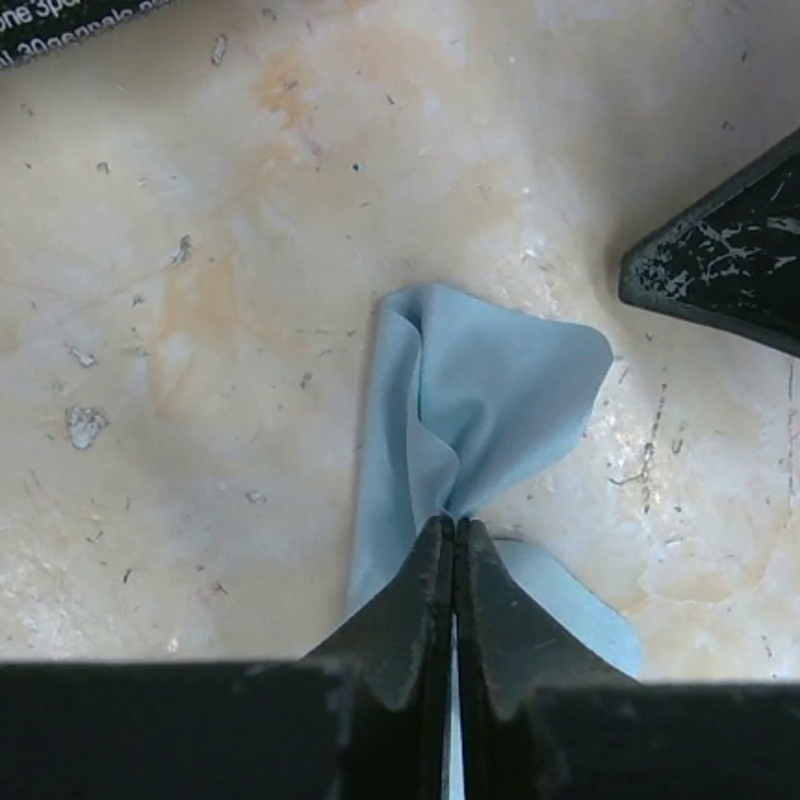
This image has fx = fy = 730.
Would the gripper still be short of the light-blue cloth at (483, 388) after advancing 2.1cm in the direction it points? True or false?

true

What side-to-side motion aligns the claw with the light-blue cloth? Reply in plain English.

The TCP must translate sideways to align with the light-blue cloth, by 0.6cm to the right.

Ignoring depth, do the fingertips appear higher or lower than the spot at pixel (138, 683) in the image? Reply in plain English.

In the image, the fingertips appear higher than the spot at pixel (138, 683).

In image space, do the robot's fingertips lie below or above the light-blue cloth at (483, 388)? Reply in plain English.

In the image, the robot's fingertips are below the light-blue cloth at (483, 388).

